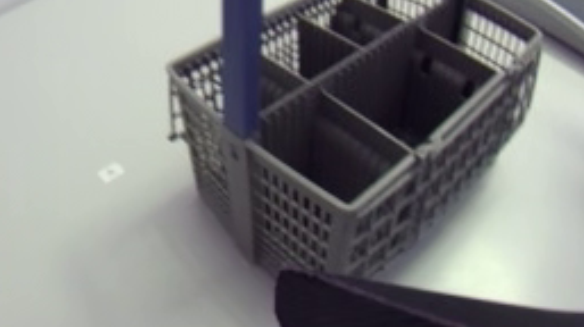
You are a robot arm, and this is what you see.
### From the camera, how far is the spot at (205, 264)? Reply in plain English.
It's about 0.341 m away.

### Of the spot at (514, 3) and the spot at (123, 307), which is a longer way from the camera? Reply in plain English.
I'd go with the spot at (514, 3).

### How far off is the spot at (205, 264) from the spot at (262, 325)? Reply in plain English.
approx 0.061 m

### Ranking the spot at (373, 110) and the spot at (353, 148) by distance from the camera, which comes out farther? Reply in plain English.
The spot at (373, 110), it's more distant.

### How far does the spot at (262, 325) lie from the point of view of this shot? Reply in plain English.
Looks like 0.311 m.

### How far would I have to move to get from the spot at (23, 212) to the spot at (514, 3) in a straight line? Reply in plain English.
roughly 0.561 m

